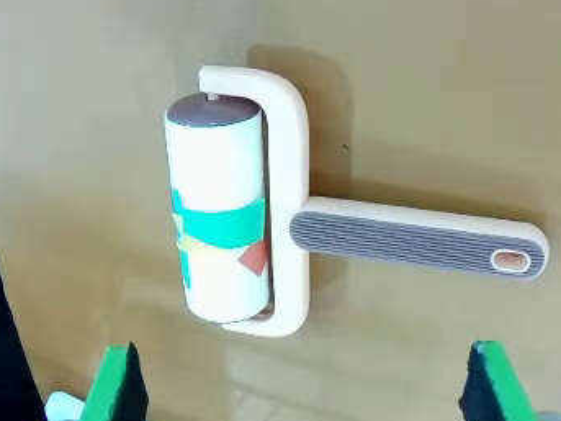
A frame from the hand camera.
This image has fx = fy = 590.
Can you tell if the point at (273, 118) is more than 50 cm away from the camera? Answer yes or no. no
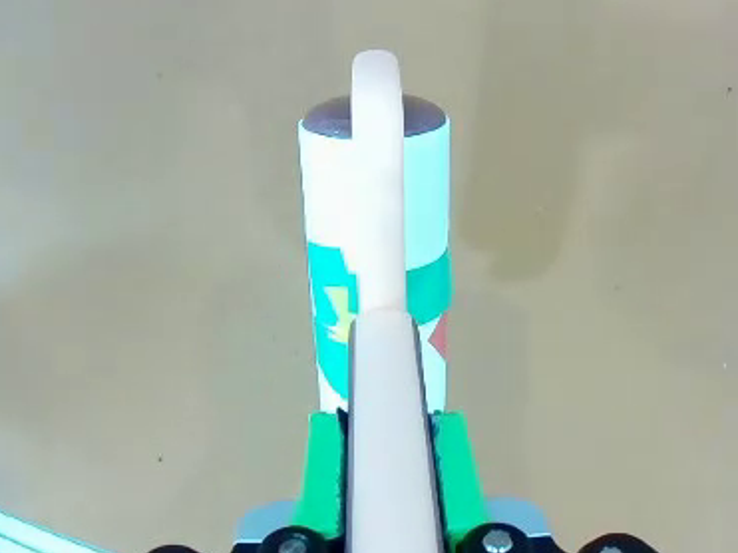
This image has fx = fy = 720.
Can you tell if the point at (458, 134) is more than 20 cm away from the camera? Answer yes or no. yes
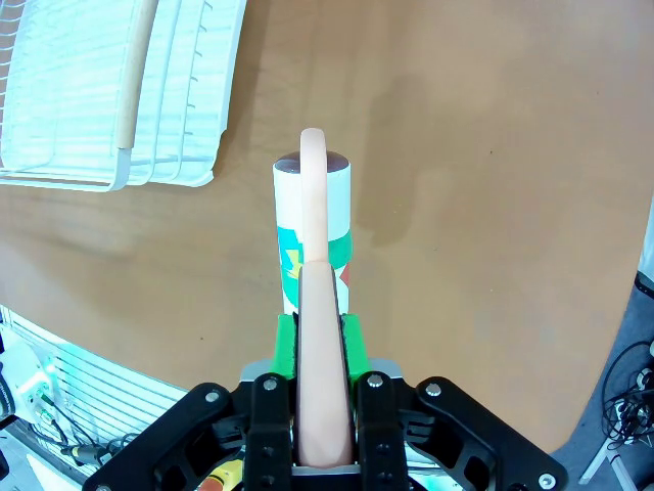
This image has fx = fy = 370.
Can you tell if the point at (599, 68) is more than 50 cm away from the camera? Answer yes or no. no
